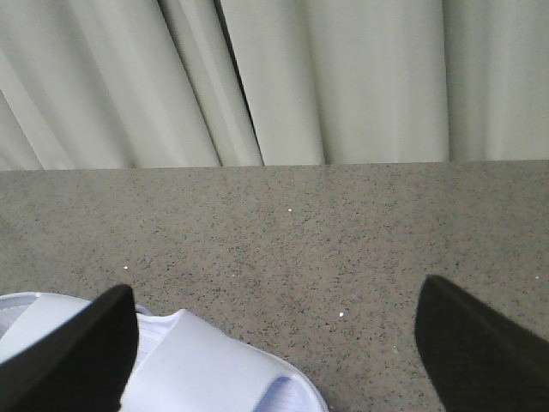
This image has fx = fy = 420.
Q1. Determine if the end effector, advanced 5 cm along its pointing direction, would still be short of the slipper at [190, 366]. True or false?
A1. true

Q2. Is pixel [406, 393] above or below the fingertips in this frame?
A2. below

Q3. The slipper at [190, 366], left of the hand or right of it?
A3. left

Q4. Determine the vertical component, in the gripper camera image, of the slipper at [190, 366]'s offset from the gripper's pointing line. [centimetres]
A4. 12.1 down

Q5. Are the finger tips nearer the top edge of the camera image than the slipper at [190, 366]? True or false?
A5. true

